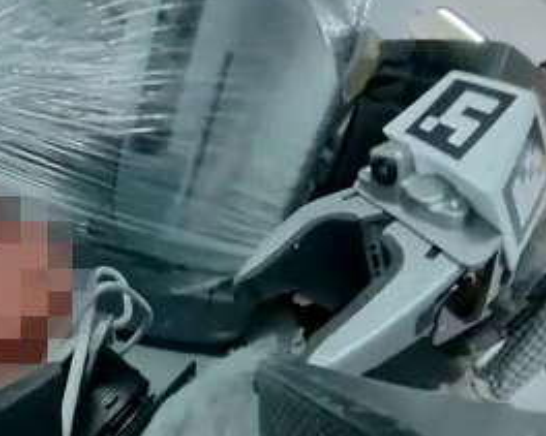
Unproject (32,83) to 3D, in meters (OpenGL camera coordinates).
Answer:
(-0.311, 0.192, -0.315)

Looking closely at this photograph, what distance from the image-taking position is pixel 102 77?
0.343 metres

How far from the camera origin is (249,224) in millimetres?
533

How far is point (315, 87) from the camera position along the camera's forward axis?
0.471 meters

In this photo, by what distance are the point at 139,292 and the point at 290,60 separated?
458 mm

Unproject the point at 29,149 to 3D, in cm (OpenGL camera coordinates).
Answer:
(-34.3, 10.5, -35.2)

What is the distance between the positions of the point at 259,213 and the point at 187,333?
1.009 feet

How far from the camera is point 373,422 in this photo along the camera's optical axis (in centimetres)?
6.5

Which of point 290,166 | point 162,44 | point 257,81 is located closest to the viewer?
point 162,44

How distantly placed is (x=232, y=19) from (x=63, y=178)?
332 mm

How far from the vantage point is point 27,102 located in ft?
1.061

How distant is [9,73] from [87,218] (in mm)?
251

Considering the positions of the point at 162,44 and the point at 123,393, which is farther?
the point at 162,44

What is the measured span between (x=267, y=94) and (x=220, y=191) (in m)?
0.160

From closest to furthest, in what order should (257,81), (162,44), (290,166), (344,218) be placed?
1. (344,218)
2. (162,44)
3. (257,81)
4. (290,166)

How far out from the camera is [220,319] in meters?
0.632

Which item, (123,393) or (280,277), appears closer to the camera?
(123,393)

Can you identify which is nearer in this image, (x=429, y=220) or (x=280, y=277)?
(x=429, y=220)

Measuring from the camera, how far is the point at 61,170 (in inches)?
14.93

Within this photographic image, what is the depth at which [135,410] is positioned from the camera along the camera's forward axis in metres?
0.151

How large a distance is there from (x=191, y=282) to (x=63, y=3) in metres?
0.491

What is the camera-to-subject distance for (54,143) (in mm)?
359

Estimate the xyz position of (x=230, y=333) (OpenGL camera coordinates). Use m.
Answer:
(-0.083, -0.256, -0.668)
